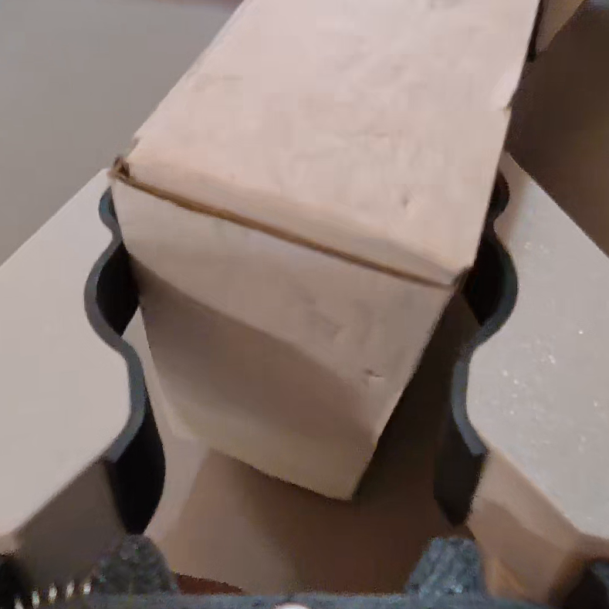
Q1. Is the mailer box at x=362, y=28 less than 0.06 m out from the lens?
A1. nope

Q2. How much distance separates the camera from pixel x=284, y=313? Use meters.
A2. 0.104 m

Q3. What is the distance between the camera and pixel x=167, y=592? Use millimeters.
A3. 62 mm

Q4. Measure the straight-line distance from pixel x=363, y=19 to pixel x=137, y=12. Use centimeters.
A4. 25.4 cm

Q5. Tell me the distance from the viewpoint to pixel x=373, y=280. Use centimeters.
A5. 8.9 cm

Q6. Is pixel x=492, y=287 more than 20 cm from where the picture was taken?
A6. nope

